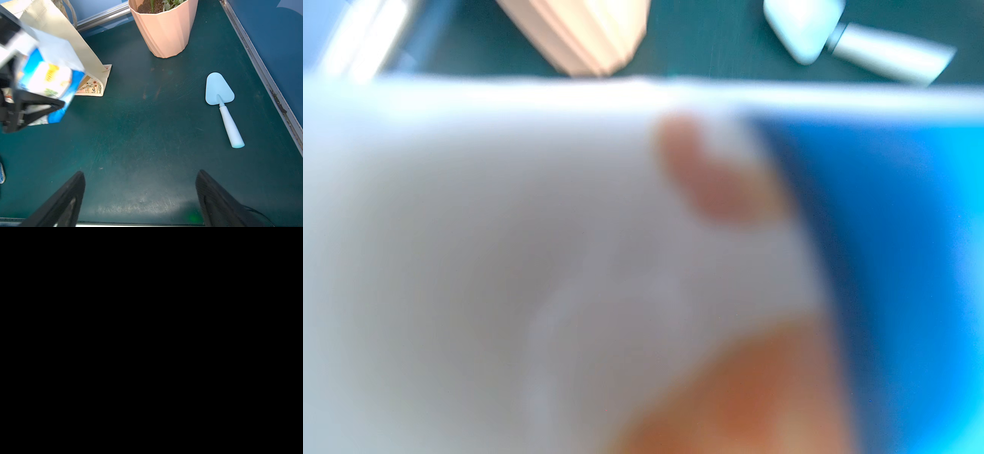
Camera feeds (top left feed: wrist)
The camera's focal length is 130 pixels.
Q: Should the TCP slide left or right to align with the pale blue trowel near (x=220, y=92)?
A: Right
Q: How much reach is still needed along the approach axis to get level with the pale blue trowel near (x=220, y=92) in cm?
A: Roughly 29.0 centimeters
